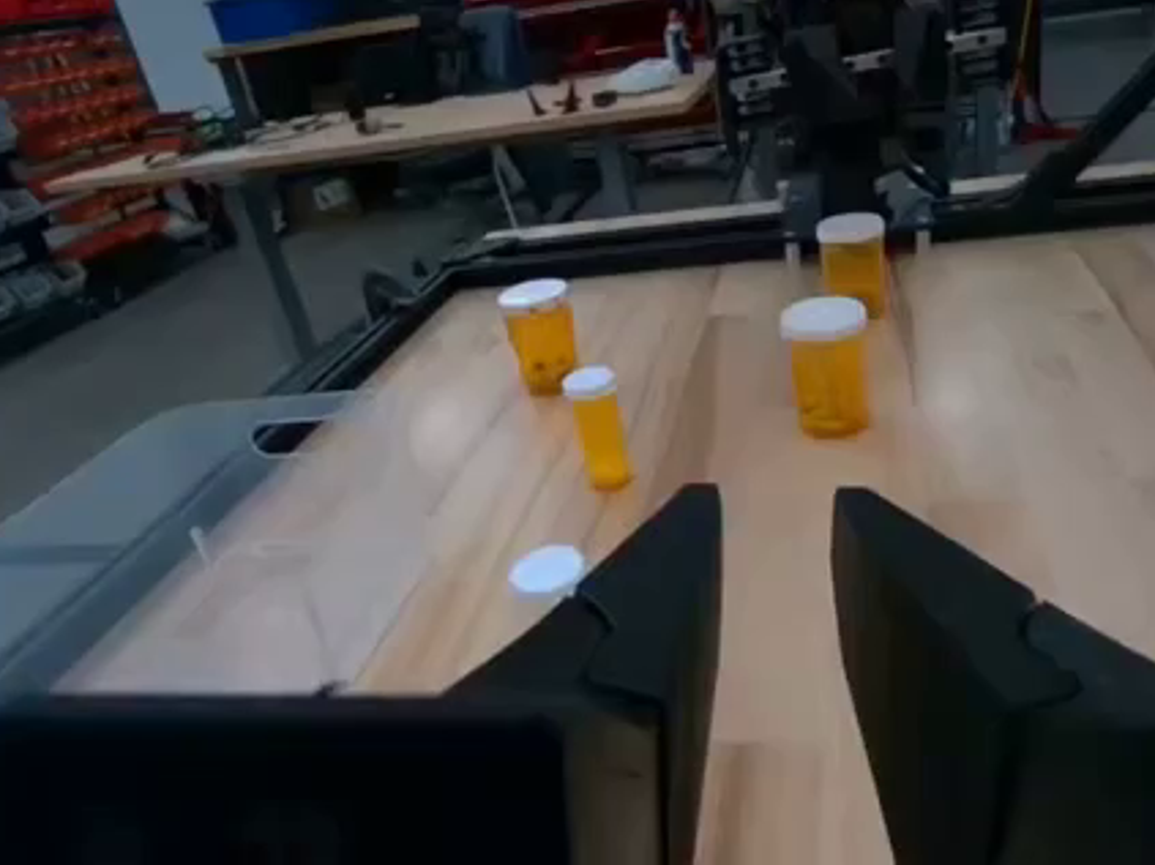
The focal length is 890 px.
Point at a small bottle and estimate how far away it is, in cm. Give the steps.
Position in the image: (591, 388)
Edge pixels: (584, 367), (618, 488)
Size in the image = √((618 − 584)² + (488 − 367)²) = 126 px
True size ≈ 6.7 cm
Depth = focal length × true size ÷ size in the image = 890 × 6.7 ÷ 126 = 47.3 cm
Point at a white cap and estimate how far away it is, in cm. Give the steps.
Position in the image: (828, 317)
Edge pixels: (782, 319), (866, 319)
Size in the image = 866 − 782 = 84 px
True size ≈ 4.4 cm
Depth = focal length × true size ÷ size in the image = 890 × 4.4 ÷ 84 = 46.6 cm
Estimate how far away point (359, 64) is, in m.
2.79
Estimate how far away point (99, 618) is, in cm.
40.7
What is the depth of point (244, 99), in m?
3.10
